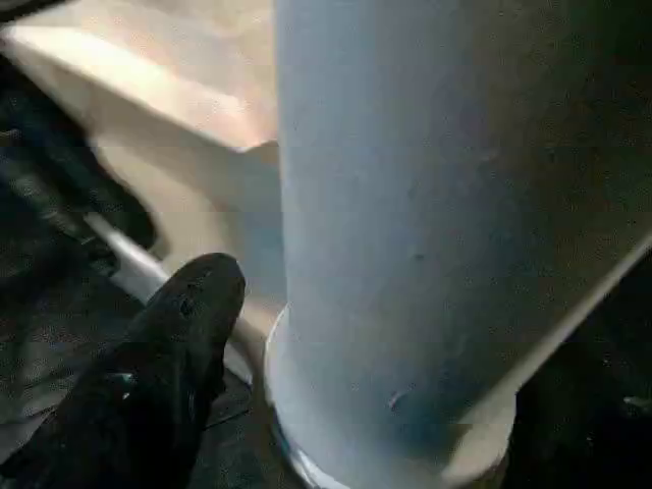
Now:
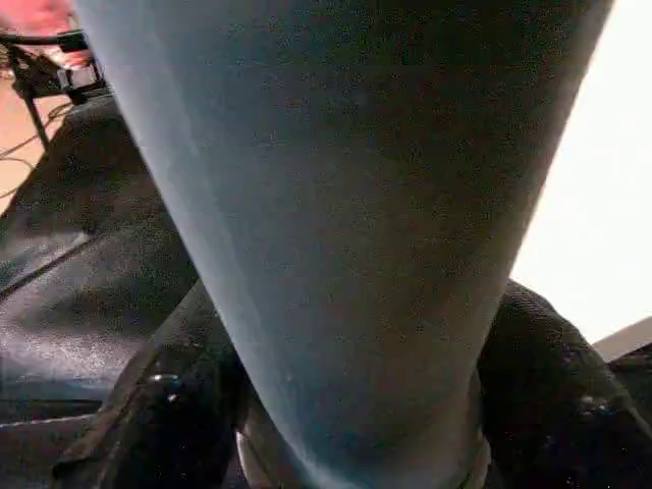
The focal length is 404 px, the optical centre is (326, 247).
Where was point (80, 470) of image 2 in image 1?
on the gripper
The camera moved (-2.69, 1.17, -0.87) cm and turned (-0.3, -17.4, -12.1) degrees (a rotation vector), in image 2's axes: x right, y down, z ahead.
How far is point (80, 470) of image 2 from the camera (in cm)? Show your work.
Same point in image 1: it moves with the camera, so can't triangulate
Estimated depth: about 5.5 cm
